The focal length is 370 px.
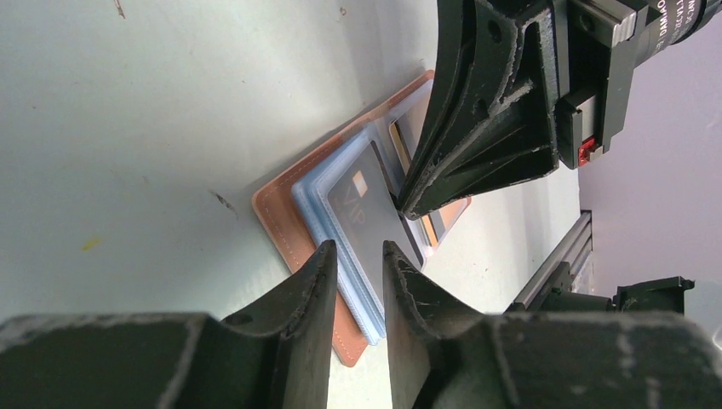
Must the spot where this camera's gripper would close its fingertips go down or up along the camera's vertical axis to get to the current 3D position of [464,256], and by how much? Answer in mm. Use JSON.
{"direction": "down", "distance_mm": 21}

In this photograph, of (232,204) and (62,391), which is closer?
(62,391)

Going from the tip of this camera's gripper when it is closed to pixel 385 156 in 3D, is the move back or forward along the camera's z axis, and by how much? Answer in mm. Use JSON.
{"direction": "forward", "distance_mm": 47}

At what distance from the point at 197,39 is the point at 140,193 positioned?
58mm

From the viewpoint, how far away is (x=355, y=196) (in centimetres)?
17.0

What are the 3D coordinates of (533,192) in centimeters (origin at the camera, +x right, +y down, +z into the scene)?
(19.6, -1.6, 41.9)

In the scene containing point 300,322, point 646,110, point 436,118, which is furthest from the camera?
point 646,110

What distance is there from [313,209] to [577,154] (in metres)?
0.12

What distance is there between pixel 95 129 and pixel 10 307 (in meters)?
0.05

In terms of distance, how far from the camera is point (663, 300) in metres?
0.35

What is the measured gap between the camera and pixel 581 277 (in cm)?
59.7

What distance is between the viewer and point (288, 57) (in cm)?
15.9

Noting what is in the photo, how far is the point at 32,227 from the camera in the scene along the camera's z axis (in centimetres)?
9.7

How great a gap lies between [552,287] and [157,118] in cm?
45.4

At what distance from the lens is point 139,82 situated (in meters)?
0.12

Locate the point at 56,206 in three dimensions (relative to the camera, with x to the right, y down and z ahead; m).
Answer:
(-0.085, 0.000, 0.100)

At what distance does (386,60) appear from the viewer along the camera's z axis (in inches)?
8.36

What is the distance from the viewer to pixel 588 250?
2.118 feet

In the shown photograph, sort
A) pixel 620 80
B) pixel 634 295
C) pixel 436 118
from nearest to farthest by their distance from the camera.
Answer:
pixel 620 80 < pixel 436 118 < pixel 634 295

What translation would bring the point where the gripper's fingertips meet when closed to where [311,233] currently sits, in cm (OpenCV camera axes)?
(-2.1, -0.6, 0.9)

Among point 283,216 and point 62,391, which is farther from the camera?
point 283,216

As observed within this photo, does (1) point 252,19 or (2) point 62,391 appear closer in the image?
(2) point 62,391

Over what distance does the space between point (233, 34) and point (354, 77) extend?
0.225ft

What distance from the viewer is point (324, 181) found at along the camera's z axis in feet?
0.50

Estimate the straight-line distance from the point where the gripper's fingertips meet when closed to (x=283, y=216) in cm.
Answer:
3.4

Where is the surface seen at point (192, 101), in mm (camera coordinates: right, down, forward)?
(-60, -37, 128)
